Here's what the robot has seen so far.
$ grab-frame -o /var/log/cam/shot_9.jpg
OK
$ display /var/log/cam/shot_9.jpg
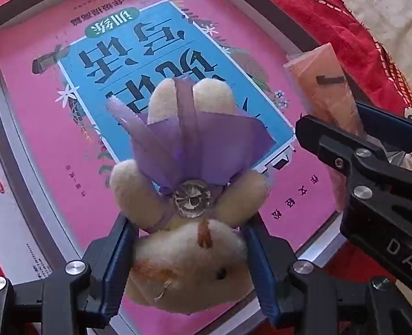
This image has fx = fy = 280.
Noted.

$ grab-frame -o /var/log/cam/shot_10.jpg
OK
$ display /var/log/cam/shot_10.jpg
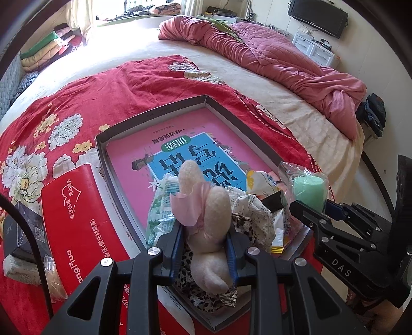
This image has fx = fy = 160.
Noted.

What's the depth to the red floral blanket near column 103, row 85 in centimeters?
33.2
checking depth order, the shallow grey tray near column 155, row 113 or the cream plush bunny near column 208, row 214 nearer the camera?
cream plush bunny
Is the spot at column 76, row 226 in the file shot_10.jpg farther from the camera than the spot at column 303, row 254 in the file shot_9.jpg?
no
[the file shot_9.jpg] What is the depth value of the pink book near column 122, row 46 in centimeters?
19.3
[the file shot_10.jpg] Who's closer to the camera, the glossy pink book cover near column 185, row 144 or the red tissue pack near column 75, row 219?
red tissue pack
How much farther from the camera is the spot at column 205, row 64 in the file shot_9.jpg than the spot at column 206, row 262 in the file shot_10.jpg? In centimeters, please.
10.4
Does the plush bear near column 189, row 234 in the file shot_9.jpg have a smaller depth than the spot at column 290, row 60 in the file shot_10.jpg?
yes
